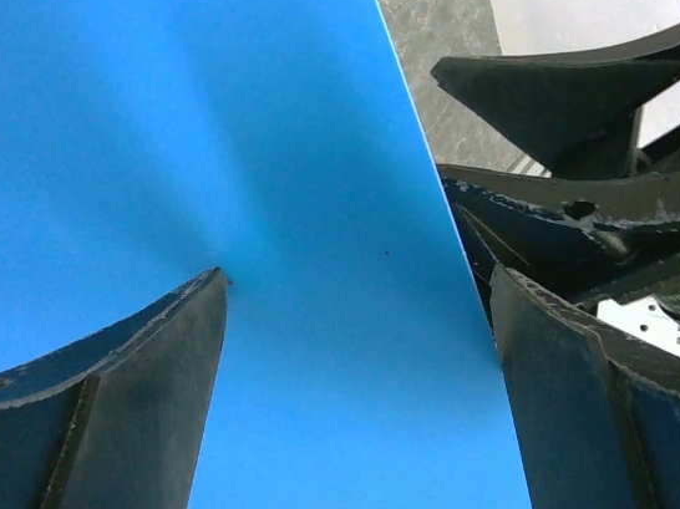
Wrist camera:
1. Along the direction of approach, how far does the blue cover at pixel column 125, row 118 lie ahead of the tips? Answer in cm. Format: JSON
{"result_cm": 2.6}
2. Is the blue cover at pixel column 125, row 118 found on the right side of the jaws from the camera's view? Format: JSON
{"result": false}
